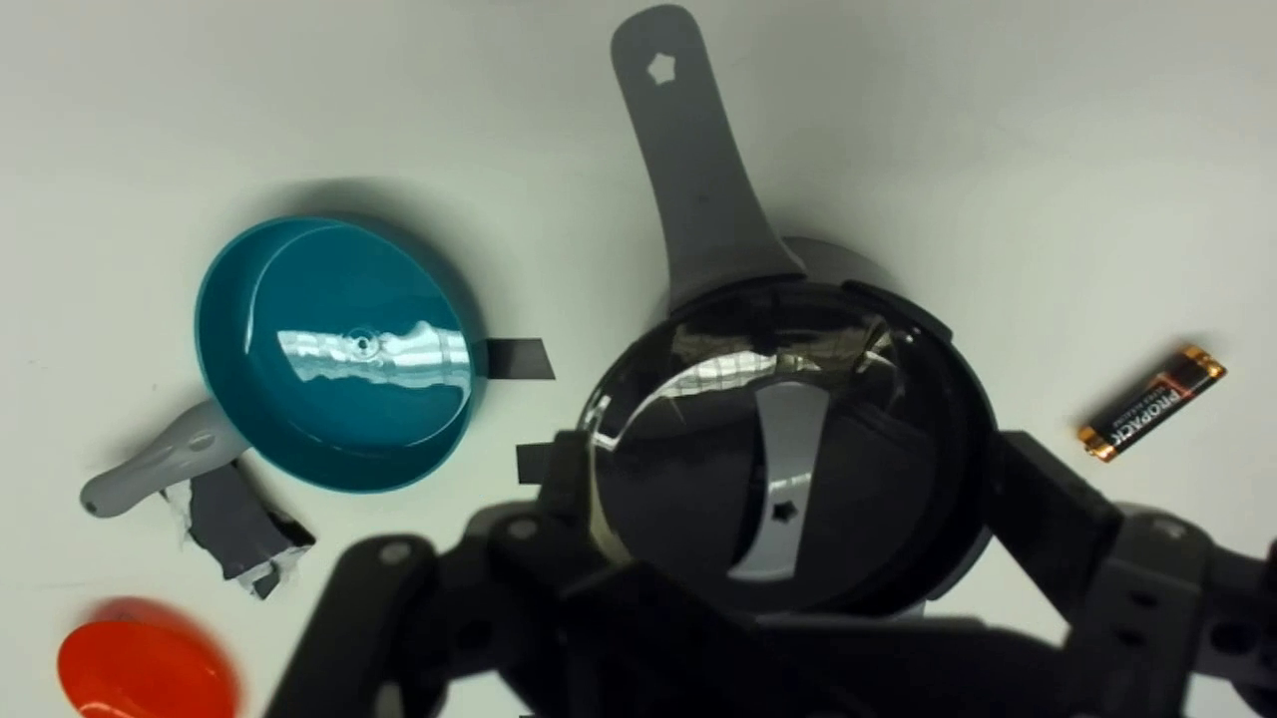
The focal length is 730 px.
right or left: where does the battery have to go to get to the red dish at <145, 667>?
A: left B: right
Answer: A
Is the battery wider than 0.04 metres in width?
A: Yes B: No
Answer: B
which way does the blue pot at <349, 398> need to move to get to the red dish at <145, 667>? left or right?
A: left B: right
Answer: A
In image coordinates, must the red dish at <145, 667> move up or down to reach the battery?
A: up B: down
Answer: A
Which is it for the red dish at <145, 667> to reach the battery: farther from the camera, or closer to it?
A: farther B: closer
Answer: B
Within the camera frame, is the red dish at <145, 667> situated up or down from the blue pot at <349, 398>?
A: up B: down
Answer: B
